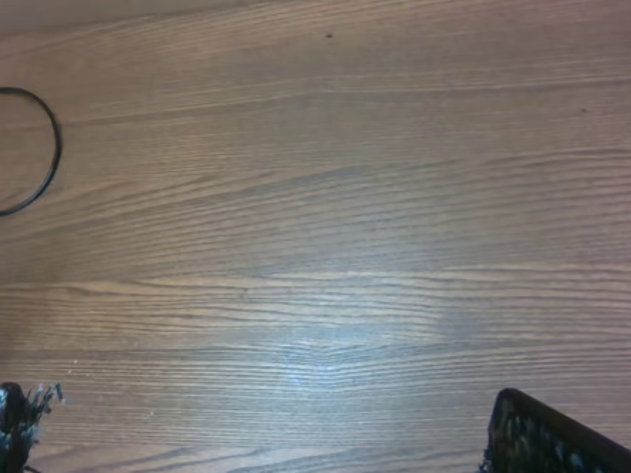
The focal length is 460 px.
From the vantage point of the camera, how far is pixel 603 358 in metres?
0.434

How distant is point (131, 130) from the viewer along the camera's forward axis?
0.545 m

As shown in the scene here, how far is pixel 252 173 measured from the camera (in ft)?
1.695

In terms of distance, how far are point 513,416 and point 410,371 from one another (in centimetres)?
36.4

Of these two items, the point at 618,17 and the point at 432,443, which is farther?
the point at 618,17

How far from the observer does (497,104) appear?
53.5 centimetres

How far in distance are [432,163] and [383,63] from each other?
144mm

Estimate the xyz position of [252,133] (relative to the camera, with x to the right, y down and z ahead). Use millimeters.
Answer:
(-74, -120, 536)

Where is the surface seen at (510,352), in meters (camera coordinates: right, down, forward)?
(0.176, 0.106, 0.438)

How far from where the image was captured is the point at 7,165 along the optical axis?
1.754ft

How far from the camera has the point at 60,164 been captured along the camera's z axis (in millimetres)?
532

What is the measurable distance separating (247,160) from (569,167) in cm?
33.9

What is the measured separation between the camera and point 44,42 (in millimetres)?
606

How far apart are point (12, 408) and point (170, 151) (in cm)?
48.3

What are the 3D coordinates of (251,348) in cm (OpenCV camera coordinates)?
(-6.3, 10.9, 44.7)

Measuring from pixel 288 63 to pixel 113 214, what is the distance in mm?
279

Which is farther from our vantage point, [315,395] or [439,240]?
[439,240]

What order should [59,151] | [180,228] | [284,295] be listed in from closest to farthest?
[284,295] < [180,228] < [59,151]

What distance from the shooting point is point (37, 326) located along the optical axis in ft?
1.511

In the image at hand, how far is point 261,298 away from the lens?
46.4 centimetres

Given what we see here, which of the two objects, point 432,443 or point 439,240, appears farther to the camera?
point 439,240

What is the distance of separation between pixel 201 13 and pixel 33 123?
0.864ft

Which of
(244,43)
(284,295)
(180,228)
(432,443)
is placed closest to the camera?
(432,443)
